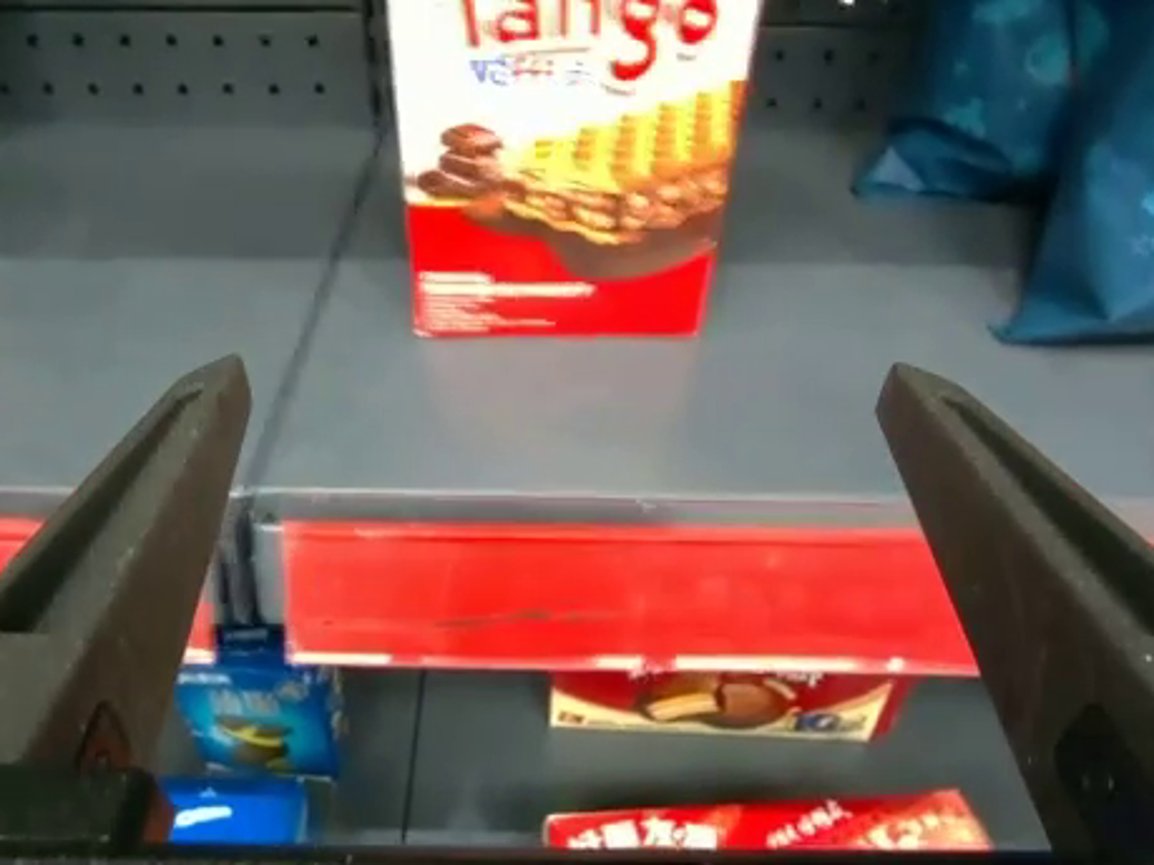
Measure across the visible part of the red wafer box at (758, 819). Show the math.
True size ≈ 25.8 cm
Endpoints: (546, 819), (976, 819)
Size in pixels = 976 − 546 = 430 px
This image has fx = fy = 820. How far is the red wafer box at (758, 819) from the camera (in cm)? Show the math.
Distance = focal length × true size / size in pixels = 820 × 25.8 / 430 = 49.2 cm
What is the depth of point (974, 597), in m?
0.10
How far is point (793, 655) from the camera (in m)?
0.24
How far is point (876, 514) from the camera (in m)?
0.23
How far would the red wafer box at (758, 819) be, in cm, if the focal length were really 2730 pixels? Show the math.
Distance = focal length × true size / size in pixels = 2730 × 25.8 / 430 = 163.8 cm
